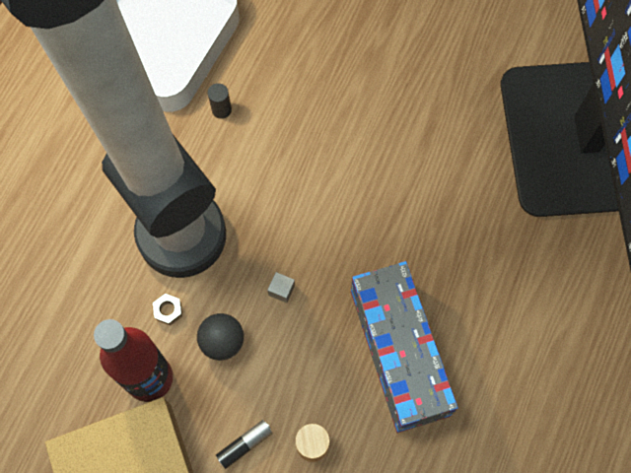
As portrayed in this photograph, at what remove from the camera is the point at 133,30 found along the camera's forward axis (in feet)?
4.27

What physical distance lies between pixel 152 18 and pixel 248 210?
12.75 inches

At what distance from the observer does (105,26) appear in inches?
27.00

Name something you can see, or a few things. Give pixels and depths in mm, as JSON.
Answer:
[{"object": "bottle", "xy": [133, 361], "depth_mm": 978}, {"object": "battery", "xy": [244, 443], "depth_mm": 1093}]

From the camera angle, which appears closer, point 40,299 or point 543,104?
point 40,299

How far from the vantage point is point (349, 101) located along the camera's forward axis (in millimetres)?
1266

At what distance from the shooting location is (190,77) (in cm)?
122.8

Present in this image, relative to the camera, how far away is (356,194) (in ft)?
4.00

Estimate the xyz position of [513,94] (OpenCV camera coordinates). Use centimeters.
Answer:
(26.9, -19.4, 125.9)

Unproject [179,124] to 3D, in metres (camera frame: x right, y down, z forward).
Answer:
(-0.184, -0.152, 1.256)

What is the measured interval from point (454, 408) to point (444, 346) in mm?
112

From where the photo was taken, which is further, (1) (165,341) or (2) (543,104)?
(2) (543,104)

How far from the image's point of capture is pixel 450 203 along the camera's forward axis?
3.990ft

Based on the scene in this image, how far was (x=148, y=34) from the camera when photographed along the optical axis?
4.262ft

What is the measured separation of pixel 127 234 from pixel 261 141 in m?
0.22

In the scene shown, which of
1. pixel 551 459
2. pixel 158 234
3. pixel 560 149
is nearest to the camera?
pixel 158 234

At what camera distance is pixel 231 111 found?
1.26m

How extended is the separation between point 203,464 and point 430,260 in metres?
0.38
